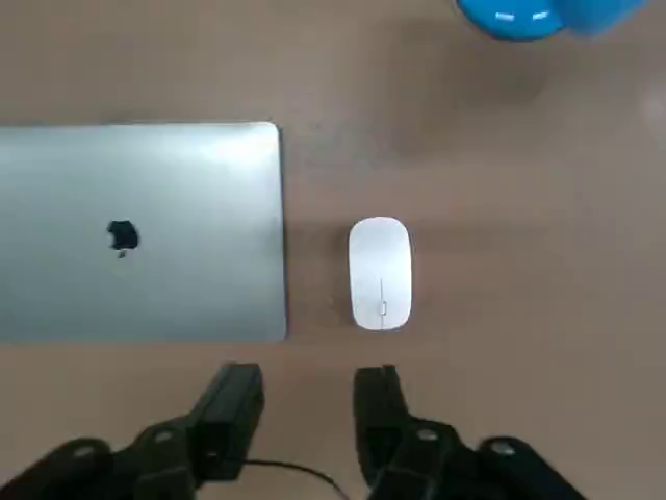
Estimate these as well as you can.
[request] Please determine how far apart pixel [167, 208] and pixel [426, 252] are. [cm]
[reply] 25.2
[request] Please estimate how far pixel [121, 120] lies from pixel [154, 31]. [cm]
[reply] 8.5
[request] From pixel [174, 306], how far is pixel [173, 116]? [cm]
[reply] 18.3
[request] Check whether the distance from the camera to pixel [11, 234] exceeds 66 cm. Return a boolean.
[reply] false
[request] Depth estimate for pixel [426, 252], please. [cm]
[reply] 39.5
